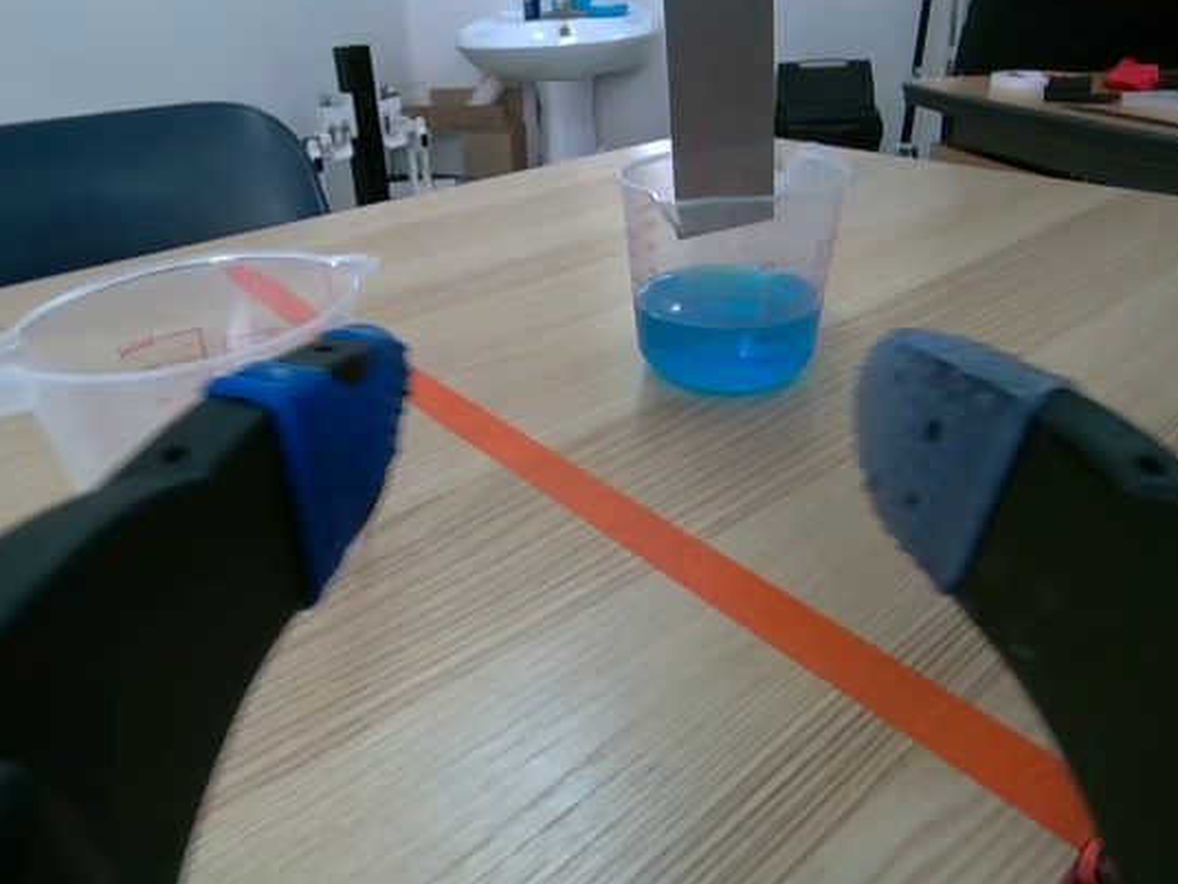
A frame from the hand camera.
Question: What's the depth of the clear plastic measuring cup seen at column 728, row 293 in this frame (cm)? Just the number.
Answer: 33.8

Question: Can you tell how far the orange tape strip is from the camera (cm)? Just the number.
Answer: 18.9

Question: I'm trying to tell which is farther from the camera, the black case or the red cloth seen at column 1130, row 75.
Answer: black case

